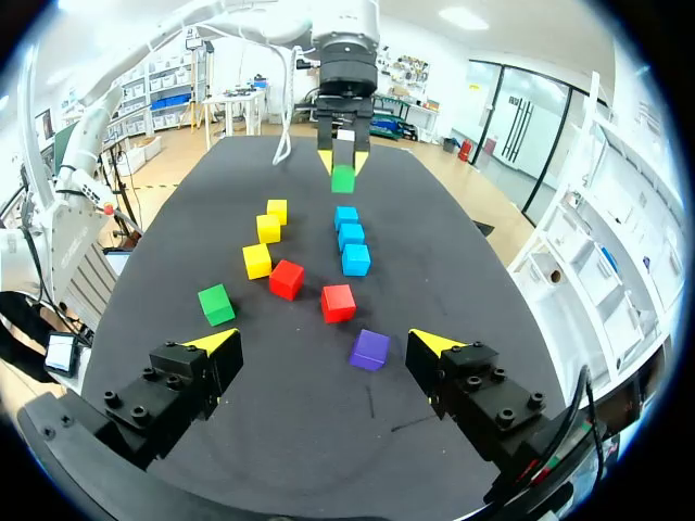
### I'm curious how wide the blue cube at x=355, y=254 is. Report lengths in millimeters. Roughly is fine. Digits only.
34

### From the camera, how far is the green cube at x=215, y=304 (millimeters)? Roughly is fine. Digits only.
207

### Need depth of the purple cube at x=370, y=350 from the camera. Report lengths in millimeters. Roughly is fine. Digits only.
200

